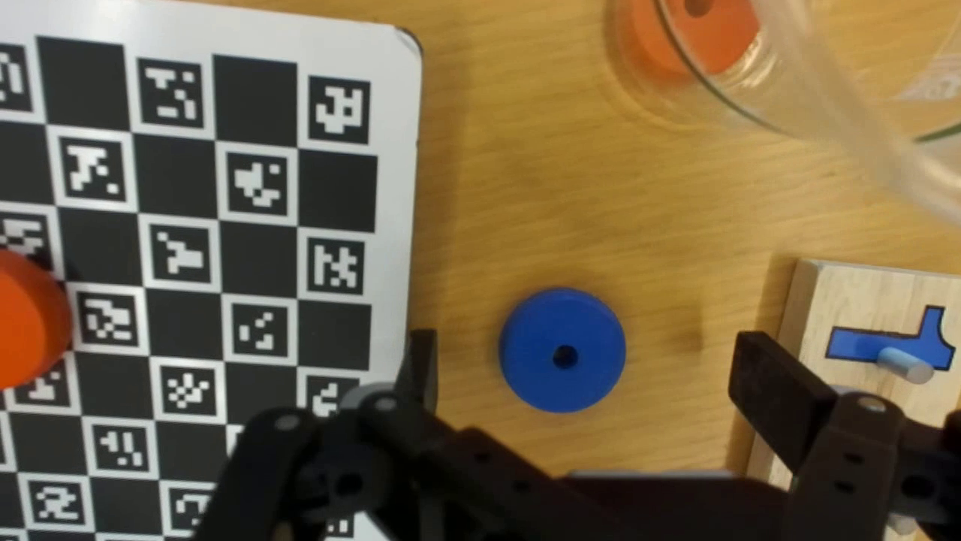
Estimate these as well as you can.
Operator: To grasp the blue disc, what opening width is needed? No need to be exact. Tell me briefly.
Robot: 4 centimeters or so.
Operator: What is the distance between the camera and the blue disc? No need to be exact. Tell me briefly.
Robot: Roughly 16 centimeters.
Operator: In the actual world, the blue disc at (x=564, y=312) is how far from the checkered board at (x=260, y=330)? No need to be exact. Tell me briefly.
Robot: Best guess: 9 centimeters.
